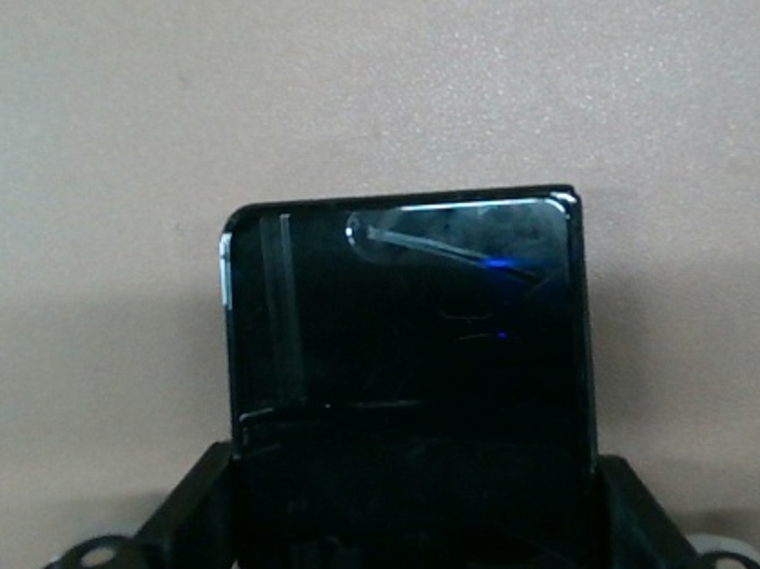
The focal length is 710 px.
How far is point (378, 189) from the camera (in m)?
0.146
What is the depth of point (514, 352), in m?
0.131
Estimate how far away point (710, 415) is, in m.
0.143
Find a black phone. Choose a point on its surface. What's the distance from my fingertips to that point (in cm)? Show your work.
Where the fingertips would meet: pixel (422, 471), depth ≈ 16.4 cm
Black phone: pixel (410, 328), depth ≈ 13.3 cm
Forward = object depth - fingertip depth = 13.3 - 16.4 = -3.1 cm
Right of the fingertips ≈ 0.0 cm
Down from the fingertips ≈ -3.9 cm
Distance = √(forward² + right² + down²) = √((-3.1)² + 0.0² + (-3.9)²) = 5.0 cm
